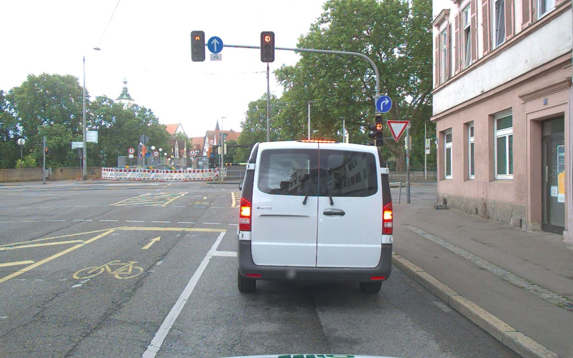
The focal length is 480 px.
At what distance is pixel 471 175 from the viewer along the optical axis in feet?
53.2

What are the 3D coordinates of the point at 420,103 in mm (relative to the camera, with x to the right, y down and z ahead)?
(12467, -6686, 46565)

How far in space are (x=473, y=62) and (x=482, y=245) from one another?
24.1 ft

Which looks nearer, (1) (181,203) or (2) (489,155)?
(2) (489,155)

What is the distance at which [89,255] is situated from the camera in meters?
8.52

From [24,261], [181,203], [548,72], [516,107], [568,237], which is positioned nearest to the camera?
[24,261]

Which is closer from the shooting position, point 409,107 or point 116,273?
point 116,273

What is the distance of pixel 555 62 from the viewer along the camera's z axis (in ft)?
33.4

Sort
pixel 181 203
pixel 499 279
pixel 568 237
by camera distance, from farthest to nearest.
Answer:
pixel 181 203 → pixel 568 237 → pixel 499 279

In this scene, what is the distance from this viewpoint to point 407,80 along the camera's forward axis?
43463 mm

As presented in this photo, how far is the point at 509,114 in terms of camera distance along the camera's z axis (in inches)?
522

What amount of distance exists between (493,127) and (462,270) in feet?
26.0

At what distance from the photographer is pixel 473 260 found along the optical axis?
823cm

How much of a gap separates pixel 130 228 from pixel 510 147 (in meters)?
10.2

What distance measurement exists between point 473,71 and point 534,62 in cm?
402

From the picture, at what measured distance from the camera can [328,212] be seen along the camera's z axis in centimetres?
539

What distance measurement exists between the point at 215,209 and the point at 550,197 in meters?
10.4

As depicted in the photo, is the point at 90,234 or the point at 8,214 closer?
the point at 90,234

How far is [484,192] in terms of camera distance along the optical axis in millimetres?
14512

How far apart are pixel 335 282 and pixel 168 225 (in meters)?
8.02

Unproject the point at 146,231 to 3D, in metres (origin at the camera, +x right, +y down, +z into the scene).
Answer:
(-3.41, 1.25, 11.35)

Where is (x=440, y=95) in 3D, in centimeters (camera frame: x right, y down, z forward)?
(584, -301, 1890)

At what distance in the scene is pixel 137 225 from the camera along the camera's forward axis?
1236cm
